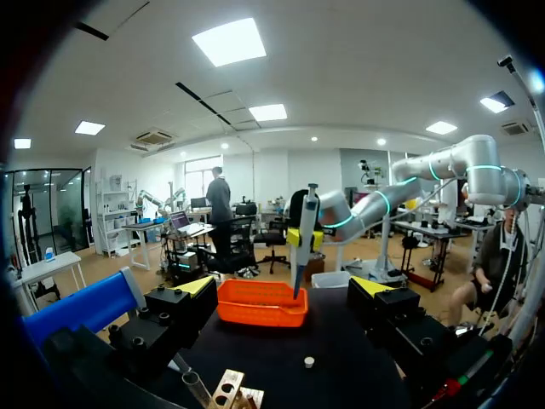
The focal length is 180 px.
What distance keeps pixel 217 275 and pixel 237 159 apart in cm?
389.8

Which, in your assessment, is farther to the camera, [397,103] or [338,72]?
[397,103]

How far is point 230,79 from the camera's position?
1747 mm

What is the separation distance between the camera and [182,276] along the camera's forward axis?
2.214m

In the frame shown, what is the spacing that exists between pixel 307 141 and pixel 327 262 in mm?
3166

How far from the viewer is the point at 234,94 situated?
6.964ft

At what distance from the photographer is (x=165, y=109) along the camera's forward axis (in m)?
2.073

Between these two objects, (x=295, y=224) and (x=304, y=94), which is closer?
(x=295, y=224)

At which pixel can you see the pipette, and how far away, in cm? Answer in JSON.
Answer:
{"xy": [304, 239], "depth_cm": 30.2}

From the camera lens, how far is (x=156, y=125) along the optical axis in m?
2.535

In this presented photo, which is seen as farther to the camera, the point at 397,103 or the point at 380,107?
the point at 380,107

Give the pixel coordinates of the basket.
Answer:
[261, 303]

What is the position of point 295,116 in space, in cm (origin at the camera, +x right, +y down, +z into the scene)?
(26.6, -186.0, 311.0)

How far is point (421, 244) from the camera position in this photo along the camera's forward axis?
3214 millimetres

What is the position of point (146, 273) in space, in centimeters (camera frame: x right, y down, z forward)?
(-218.9, 96.8, 221.1)

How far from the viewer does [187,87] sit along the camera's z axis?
169.1cm

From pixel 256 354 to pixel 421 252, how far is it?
152.72 inches

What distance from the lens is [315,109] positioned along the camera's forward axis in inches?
110.32

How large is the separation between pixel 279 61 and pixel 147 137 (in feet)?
10.519
